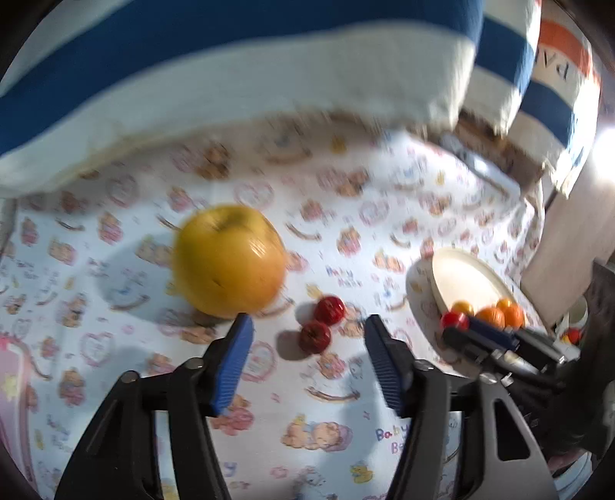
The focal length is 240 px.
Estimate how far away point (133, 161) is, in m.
0.15
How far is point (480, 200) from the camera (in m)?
0.26
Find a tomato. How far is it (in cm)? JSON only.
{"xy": [454, 319], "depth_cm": 15.3}
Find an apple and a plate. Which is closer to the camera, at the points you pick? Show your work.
Apple: at (230, 260), depth: about 13.8 cm
Plate: at (461, 277), depth: about 29.3 cm
Comparison: 13.8 < 29.3
Closer to the camera: apple
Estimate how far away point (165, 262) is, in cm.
19.9
